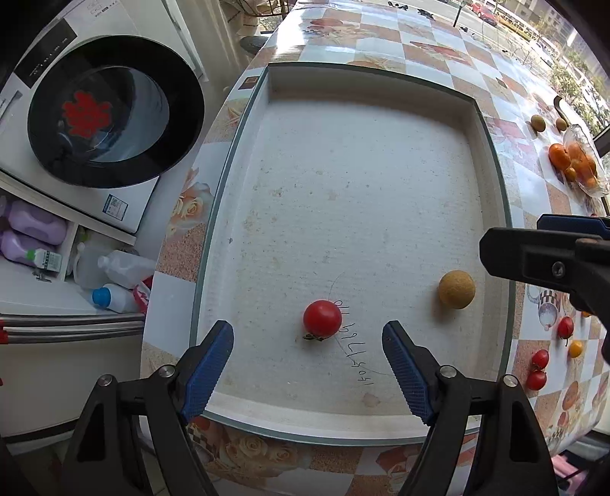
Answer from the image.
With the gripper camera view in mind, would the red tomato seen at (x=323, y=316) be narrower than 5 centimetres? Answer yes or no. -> Yes.
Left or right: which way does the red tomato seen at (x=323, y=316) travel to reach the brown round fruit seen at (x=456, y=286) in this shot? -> Right.
